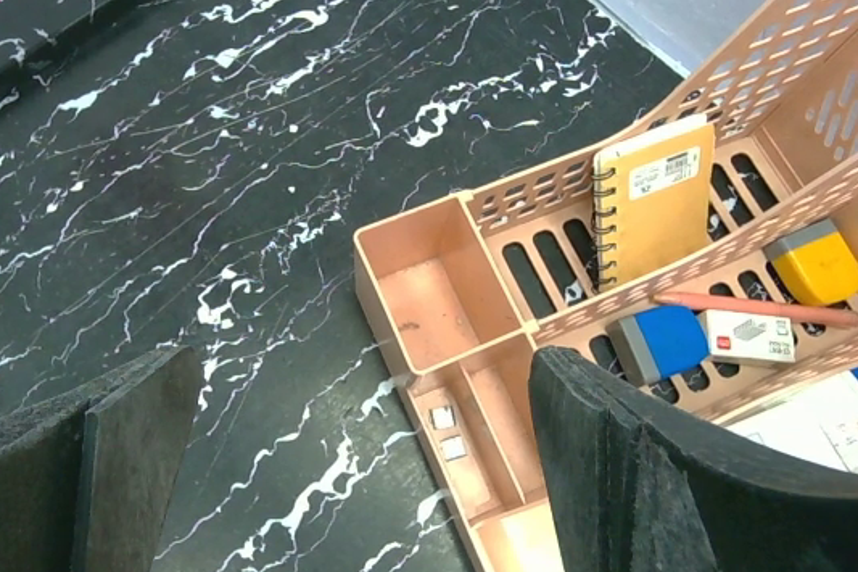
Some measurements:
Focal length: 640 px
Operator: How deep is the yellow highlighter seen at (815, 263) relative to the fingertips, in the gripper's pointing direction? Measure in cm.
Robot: 18.7 cm
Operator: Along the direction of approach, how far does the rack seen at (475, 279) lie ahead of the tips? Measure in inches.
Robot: 6.1 in
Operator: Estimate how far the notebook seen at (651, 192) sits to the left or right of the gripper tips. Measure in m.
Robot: 0.166 m right
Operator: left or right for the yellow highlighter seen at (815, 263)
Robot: Right
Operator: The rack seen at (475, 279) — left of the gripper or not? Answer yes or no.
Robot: No
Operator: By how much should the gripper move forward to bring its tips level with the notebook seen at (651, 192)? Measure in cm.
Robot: 19.9 cm
